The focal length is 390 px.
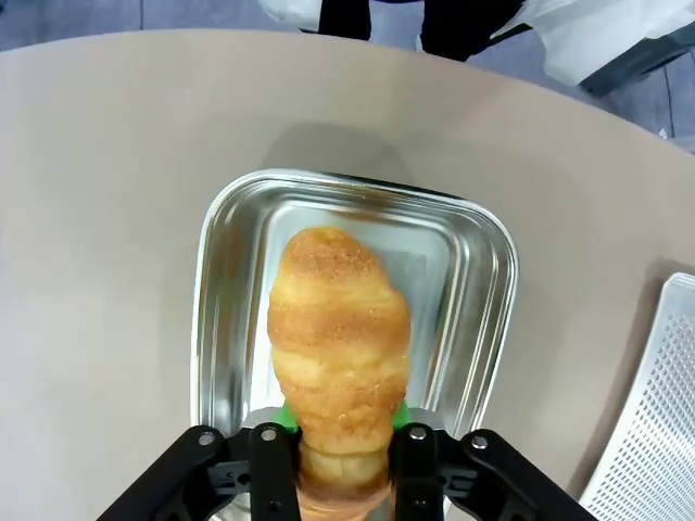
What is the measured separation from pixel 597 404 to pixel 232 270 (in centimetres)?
24.1

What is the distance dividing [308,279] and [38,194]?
0.225 metres

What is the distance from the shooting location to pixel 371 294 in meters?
0.106

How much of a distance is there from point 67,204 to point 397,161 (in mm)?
204

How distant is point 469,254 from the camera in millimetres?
189

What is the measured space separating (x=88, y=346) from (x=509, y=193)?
0.276m

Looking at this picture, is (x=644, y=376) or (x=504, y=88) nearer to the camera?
(x=504, y=88)

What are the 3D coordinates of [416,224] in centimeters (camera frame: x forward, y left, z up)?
(19.4, -3.4, 2.2)

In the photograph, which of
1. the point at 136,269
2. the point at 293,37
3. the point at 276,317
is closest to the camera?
the point at 276,317

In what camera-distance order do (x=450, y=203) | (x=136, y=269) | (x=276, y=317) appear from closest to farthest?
(x=276, y=317) < (x=450, y=203) < (x=136, y=269)

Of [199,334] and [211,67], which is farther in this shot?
[211,67]

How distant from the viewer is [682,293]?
0.198 metres

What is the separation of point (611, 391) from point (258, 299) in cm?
23.4

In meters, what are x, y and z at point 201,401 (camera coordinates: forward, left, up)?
(0.165, 0.067, -0.061)

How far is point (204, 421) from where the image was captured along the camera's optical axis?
16.9 centimetres

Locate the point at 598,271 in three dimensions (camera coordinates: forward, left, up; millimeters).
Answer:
(200, -148, -2)

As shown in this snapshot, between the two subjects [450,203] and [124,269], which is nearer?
[450,203]

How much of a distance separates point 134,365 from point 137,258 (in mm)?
70

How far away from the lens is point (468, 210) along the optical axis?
14.6 centimetres

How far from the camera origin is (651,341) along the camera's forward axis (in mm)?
201

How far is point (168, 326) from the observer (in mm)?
214

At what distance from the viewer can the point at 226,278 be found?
0.572ft

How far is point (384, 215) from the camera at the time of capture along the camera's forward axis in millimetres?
195
